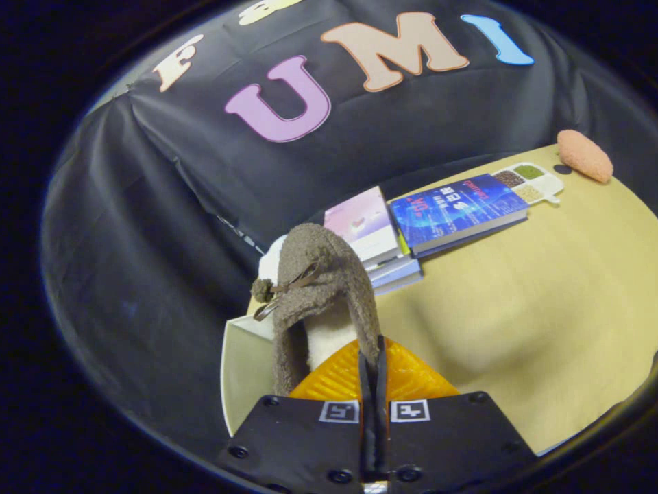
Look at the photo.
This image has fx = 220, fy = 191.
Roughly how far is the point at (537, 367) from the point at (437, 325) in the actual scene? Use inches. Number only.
7.6
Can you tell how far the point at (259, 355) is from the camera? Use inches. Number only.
14.6
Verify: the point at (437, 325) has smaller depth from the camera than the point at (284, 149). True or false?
true
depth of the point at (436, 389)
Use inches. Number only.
2.8
